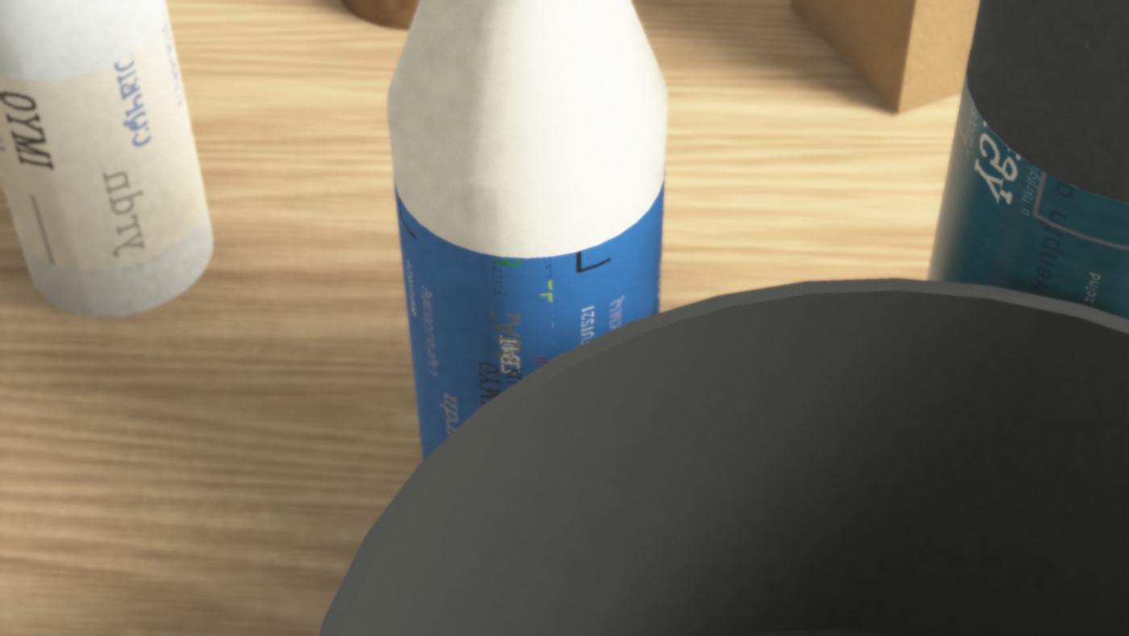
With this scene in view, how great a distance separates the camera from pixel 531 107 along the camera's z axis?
0.928 feet

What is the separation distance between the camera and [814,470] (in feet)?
1.043

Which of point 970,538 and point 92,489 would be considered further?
point 92,489

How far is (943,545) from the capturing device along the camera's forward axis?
1.080 ft

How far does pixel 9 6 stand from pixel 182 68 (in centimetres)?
12.7

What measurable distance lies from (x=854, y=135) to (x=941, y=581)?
6.26 inches

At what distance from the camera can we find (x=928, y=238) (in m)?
0.435

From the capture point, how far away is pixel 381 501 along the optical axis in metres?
0.380

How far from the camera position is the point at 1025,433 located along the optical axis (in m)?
0.304

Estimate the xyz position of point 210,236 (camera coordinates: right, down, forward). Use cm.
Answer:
(-8.6, -2.0, 43.3)

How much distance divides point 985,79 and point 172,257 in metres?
0.208

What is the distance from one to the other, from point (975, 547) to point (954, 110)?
0.570 feet

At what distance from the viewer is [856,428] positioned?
0.311 metres

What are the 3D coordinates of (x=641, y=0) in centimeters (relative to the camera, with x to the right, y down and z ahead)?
(2.2, -9.0, 50.5)

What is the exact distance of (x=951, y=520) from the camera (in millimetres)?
324

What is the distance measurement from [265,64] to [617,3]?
0.722 feet

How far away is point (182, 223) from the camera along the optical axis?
41.4 cm

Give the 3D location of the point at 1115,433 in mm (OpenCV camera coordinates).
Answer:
(91, 19, 295)

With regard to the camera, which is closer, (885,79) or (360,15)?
(885,79)

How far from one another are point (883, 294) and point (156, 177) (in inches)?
7.18

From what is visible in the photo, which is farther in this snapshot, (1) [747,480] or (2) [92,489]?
(2) [92,489]

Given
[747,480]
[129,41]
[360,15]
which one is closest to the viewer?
[747,480]

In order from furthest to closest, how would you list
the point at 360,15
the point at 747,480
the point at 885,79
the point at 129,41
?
the point at 360,15 > the point at 885,79 > the point at 129,41 > the point at 747,480
